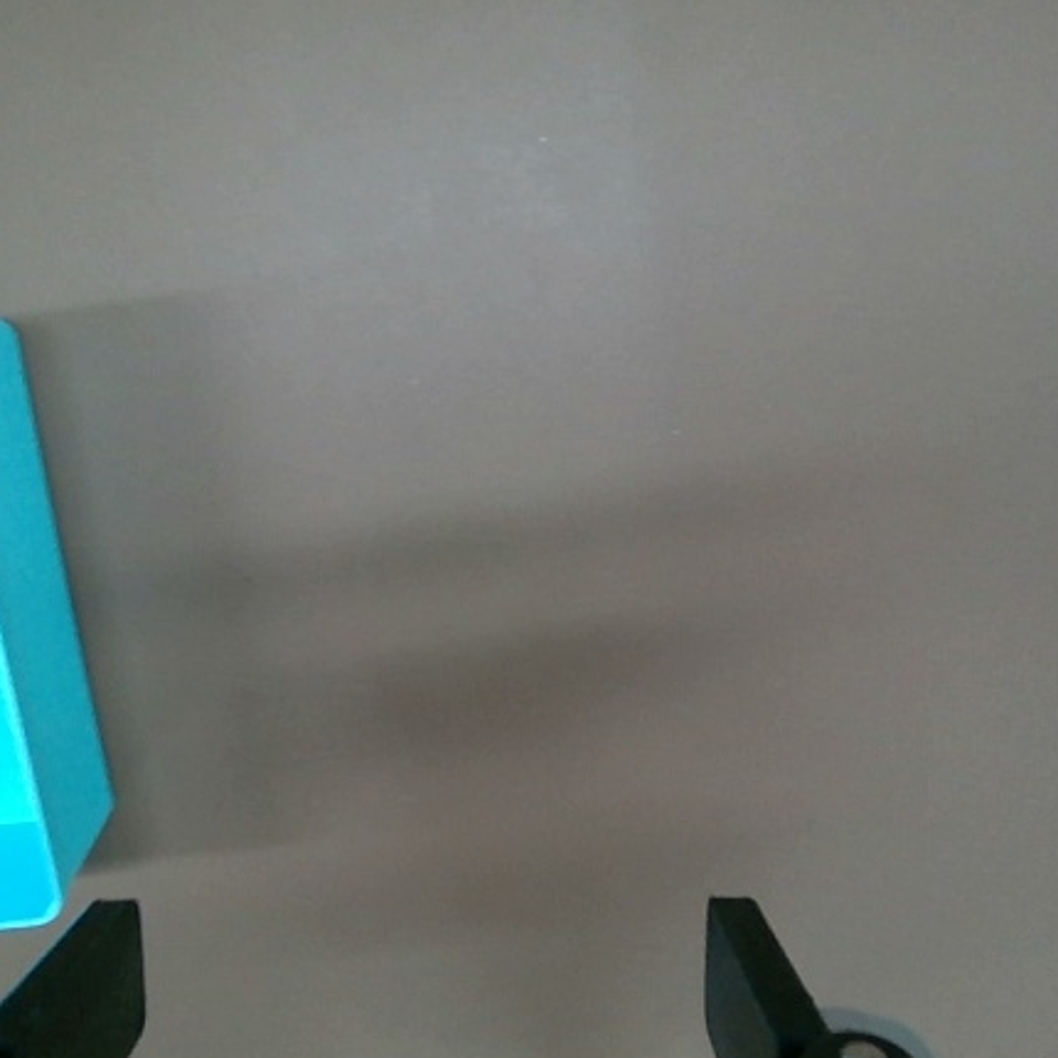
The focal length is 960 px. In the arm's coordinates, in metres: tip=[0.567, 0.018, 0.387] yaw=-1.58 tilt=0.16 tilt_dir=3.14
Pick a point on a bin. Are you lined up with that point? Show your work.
Bin: pixel (13, 569)
Where the gripper would land: (467, 496)
Offset right in the image ≈ -0.229 m
Offset up in the image ≈ -0.019 m
Image right, in the arm's axes = (cos(yaw), sin(yaw)) = (cos(-1.58), sin(-1.58)) = (-0.009, -1.000)
Image up, in the arm's axes = (-sin(yaw), cos(yaw)) = (1.000, -0.009)
Move = offset right × image right + offset up × image up = -0.229 × (-0.009, -1.000) + (-0.019) × (1.000, -0.009) = (-0.017, 0.229) m
Goal = tip + move = (0.567, 0.018) + (-0.017, 0.229) = (0.550, 0.247) m
Length of the move = √((-0.017)² + 0.229²) = 0.230 m
Lined up (within 0.02 m)? 0.230 ≥ 0.02, so no
